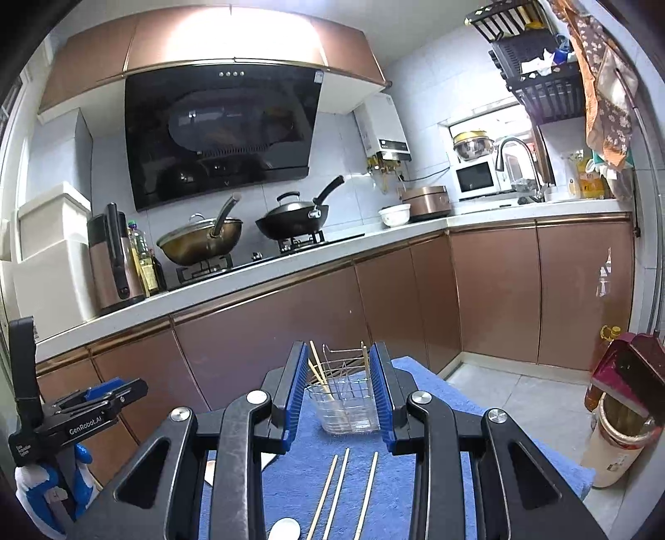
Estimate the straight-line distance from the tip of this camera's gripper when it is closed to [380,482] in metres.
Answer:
0.33

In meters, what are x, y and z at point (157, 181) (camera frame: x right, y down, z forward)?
(-0.758, -0.421, 0.808)

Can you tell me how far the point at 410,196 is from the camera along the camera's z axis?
5.015 ft

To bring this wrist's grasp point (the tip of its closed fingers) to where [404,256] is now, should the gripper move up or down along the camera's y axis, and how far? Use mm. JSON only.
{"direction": "up", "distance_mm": 135}

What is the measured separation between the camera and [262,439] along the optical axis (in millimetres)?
62

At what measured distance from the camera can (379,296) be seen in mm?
878

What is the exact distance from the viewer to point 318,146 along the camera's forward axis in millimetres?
1384

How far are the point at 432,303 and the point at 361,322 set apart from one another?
1.348 feet

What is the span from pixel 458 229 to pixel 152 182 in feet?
4.50

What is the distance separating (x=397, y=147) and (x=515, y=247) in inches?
42.54

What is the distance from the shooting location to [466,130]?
1.36 meters

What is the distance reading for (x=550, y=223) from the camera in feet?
2.34

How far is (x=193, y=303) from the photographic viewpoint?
538 millimetres

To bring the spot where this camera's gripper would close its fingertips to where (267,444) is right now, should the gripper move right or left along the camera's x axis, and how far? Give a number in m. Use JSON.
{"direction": "left", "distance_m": 0.022}

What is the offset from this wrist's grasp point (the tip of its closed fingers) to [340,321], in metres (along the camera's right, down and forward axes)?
(0.003, 0.084, 0.657)

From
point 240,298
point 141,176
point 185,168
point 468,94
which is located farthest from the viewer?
point 468,94

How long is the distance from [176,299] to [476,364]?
137.4cm

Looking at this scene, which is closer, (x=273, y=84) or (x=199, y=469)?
(x=199, y=469)

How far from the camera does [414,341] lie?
1000 mm

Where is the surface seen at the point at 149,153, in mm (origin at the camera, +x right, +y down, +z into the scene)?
(-744, -507, 702)

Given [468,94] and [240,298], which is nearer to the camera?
[240,298]

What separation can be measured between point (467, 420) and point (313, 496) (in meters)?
0.38

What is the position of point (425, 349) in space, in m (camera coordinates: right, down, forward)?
(0.382, 0.293, 1.054)

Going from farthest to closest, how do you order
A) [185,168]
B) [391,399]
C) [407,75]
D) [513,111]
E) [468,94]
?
1. [407,75]
2. [468,94]
3. [513,111]
4. [185,168]
5. [391,399]

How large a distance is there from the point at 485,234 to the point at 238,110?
3.761ft

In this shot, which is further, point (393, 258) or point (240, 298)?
point (393, 258)

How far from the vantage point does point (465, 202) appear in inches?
59.25
